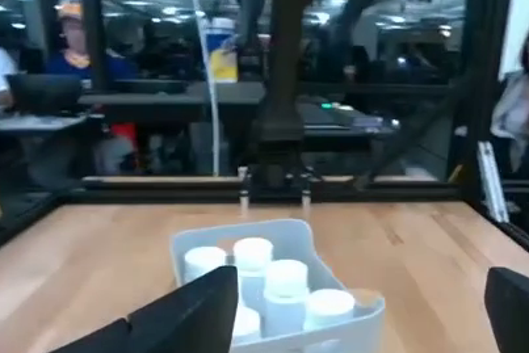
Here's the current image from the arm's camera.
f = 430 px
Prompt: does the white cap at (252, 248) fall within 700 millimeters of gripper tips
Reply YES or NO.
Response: YES

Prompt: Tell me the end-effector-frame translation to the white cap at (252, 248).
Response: left by 80 millimeters, then down by 115 millimeters, then forward by 272 millimeters

